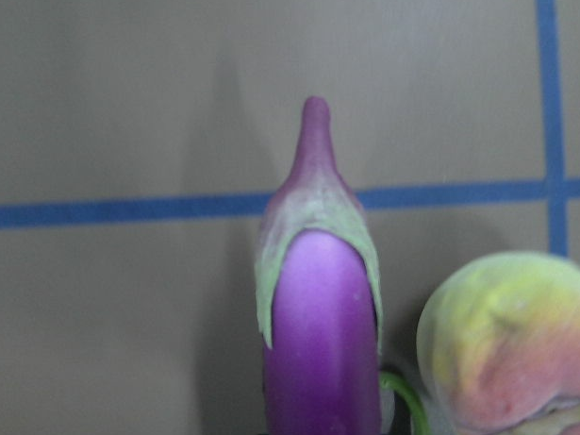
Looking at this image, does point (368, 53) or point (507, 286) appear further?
point (368, 53)

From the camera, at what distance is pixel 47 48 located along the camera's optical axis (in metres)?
0.185

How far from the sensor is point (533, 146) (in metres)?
0.202

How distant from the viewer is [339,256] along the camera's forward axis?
109mm

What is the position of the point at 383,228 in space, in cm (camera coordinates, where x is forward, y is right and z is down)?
(19.7, 4.2, 0.5)

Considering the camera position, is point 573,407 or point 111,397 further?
point 111,397

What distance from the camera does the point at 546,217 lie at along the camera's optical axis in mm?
203

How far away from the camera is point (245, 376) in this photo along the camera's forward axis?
0.193 m

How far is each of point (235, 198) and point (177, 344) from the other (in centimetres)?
6.9

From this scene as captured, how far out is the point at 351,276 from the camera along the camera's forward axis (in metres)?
0.107

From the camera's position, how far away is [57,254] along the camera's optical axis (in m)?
0.187

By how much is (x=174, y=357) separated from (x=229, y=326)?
1.07 inches

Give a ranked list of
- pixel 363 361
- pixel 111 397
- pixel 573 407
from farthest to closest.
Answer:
pixel 111 397 > pixel 573 407 > pixel 363 361

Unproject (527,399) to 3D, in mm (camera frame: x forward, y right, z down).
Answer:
(136, 75, 57)

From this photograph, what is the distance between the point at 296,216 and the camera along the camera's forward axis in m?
0.117

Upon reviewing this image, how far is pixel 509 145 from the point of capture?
0.201 meters

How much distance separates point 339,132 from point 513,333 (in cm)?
10.6

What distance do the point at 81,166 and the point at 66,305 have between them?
6.0cm

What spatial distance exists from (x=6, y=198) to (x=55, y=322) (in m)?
0.056

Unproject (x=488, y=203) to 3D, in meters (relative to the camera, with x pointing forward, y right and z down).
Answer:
(0.201, 0.091, -0.006)

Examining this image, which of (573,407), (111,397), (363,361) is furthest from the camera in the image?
(111,397)

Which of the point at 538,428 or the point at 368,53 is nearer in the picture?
the point at 538,428

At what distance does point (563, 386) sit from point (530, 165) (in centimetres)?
10.5
